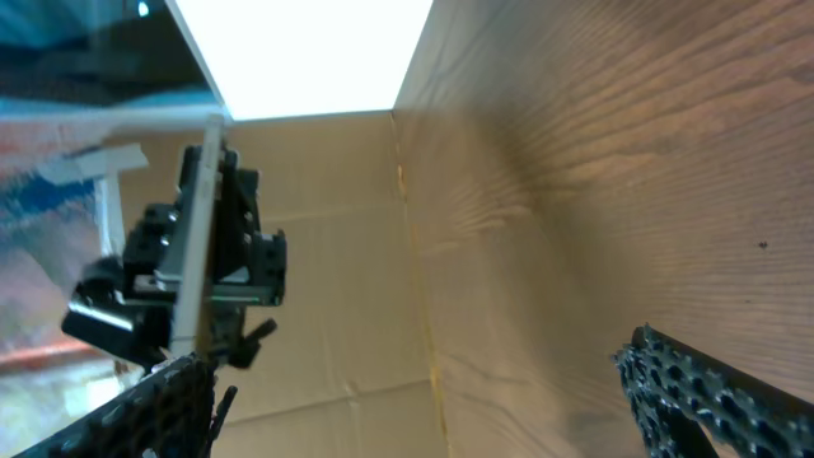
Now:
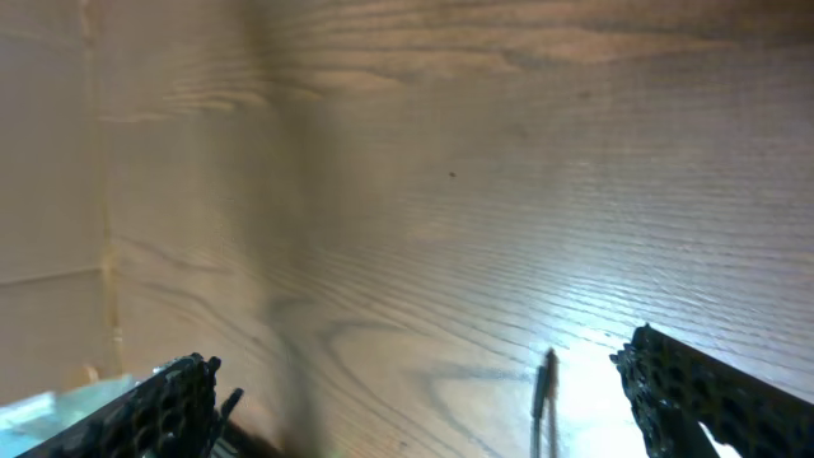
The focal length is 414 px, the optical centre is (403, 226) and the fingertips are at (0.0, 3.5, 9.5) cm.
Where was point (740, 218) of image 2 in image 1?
out of view
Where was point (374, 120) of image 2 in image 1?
[638, 201]
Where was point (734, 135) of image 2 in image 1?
out of view
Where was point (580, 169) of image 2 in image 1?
out of view
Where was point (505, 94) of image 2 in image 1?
[808, 125]
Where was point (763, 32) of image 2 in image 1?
out of view
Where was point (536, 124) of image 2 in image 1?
out of view
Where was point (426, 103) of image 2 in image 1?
[697, 167]
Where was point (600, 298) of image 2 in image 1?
out of view
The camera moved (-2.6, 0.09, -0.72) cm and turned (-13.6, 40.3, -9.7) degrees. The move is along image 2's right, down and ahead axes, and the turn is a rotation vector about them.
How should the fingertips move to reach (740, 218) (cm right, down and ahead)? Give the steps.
In image 1: out of view, so can't triangulate
Estimated depth ≈ 18.0 cm
Right of the camera ≈ 14.9 cm
Down from the camera ≈ -0.4 cm
From the fingertips = (right, down, depth) − fingertips = (14.9, -0.4, 18.0) − (0.0, 3.5, 9.5) = (14.9, -3.9, 8.5) cm
Would closing now pinch that exact spot? no
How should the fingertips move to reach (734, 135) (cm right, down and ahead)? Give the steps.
In image 1: out of view, so can't triangulate
Estimated depth ≈ 17.9 cm
Right of the camera ≈ 14.5 cm
Down from the camera ≈ -4.0 cm
From the fingertips = (right, down, depth) − fingertips = (14.5, -4.0, 17.9) − (0.0, 3.5, 9.5) = (14.5, -7.5, 8.4) cm
Would closing now pinch that exact spot? no
